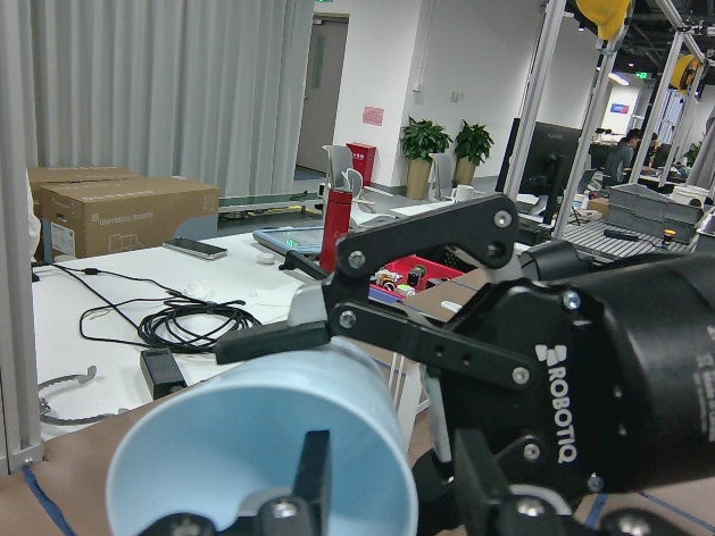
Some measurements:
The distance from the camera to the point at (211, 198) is 132 inches.
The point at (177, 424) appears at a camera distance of 7 inches.
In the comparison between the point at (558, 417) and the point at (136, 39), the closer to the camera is the point at (558, 417).
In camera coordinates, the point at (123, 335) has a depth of 37 inches.
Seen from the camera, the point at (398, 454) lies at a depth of 6 inches.
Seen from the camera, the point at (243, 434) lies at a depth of 7 inches.
